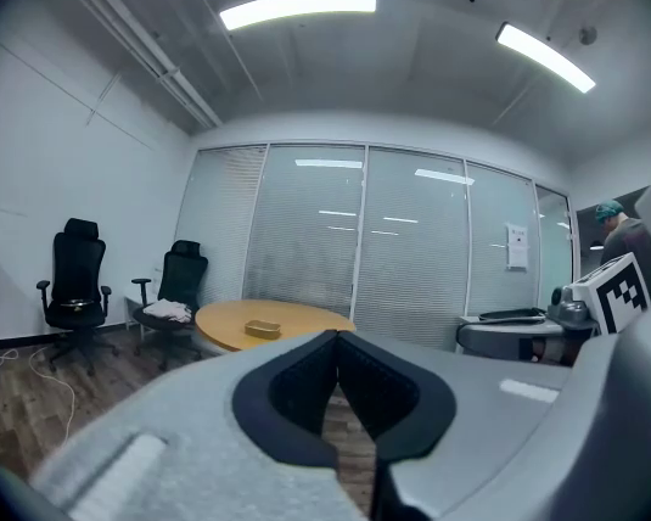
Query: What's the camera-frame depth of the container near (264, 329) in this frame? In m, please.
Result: approximately 0.92 m
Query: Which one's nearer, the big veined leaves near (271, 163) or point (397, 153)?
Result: I can't find the big veined leaves in this picture.
